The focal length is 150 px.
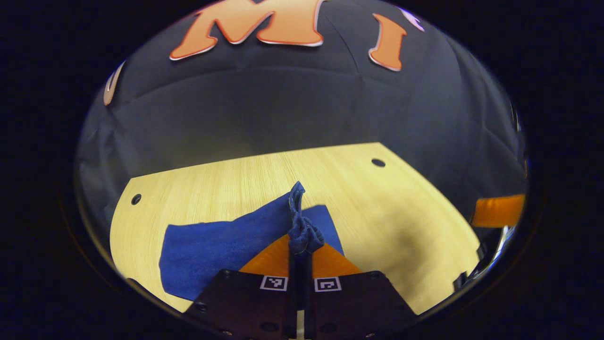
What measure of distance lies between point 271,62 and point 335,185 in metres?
0.370

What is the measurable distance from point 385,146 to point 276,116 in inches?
18.31

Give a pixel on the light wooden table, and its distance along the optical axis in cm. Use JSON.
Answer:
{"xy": [387, 212], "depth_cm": 29.0}

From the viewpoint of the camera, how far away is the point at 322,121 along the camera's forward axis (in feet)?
1.398

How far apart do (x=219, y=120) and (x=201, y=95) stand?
10.0cm

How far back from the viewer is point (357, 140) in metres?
0.518

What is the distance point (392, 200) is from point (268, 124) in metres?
0.400

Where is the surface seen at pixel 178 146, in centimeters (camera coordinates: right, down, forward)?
(-38.2, -9.3, 34.9)

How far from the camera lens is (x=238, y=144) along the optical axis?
1.374 feet

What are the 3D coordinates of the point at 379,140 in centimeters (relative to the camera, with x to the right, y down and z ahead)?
(31.3, -14.6, 53.8)

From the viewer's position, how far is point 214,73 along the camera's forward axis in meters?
0.235

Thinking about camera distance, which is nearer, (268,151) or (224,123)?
(224,123)

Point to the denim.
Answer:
[302, 231]

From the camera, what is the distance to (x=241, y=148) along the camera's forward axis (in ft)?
1.425

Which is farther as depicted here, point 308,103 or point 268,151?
point 268,151

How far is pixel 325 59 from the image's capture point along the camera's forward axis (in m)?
0.269

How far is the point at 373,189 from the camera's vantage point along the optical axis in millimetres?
350

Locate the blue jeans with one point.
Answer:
(217, 248)

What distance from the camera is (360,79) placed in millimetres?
327
